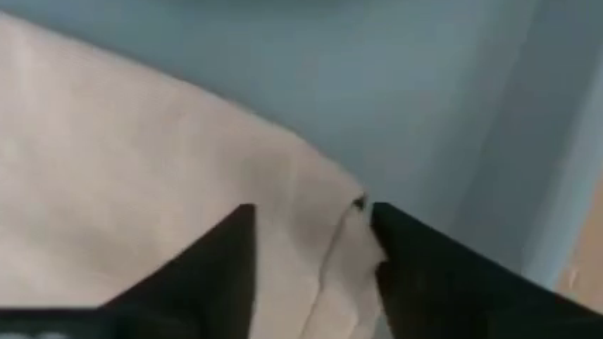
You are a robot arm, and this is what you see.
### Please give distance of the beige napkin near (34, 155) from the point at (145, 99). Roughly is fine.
Best guess: 4 cm.

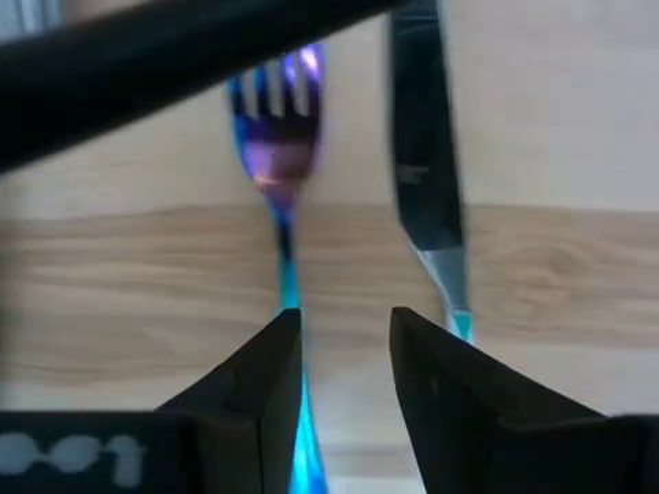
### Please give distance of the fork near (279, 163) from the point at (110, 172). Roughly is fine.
Best guess: 5 cm.

